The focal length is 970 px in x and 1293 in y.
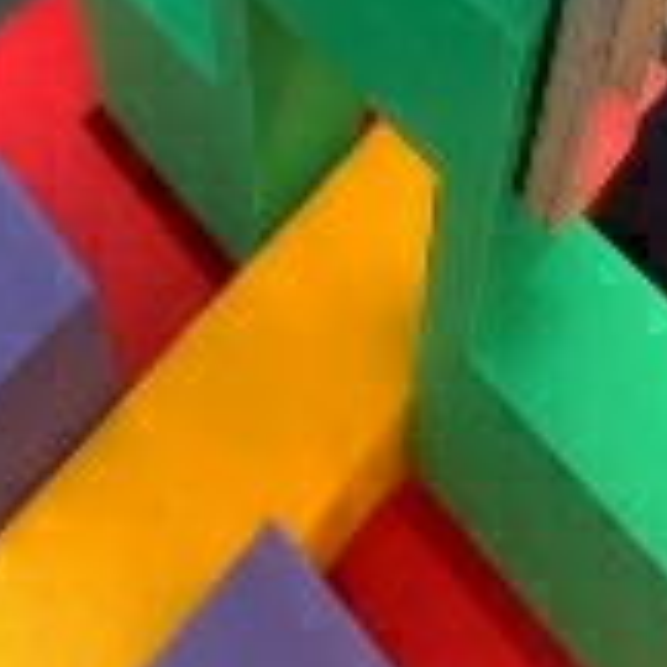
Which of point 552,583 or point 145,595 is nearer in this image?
point 145,595

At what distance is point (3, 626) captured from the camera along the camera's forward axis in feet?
0.518

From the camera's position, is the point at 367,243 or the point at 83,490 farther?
the point at 367,243

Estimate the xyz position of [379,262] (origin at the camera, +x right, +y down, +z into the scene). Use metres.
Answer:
(0.009, -0.011, 0.189)

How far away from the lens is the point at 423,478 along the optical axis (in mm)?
201

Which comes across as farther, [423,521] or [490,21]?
[423,521]

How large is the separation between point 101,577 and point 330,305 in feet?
0.182

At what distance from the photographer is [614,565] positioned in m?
0.162

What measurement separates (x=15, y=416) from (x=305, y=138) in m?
0.074

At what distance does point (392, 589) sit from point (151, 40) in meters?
0.098

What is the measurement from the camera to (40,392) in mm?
160

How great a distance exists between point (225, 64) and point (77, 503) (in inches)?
2.55

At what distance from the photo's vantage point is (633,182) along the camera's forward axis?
0.208m

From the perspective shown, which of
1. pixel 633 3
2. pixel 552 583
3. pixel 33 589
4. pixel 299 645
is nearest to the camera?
pixel 633 3

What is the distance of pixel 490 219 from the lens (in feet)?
0.454

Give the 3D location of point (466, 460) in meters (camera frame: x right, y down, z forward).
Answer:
(0.025, 0.017, 0.185)

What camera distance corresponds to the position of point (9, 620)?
6.23 inches

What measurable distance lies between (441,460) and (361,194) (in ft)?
0.140

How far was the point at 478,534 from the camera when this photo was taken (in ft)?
0.640

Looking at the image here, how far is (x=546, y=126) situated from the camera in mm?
125

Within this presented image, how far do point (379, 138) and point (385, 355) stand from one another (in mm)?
41

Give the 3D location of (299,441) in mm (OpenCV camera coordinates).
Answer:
(-6, 14, 174)

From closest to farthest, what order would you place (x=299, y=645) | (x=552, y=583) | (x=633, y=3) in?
(x=633, y=3) → (x=299, y=645) → (x=552, y=583)
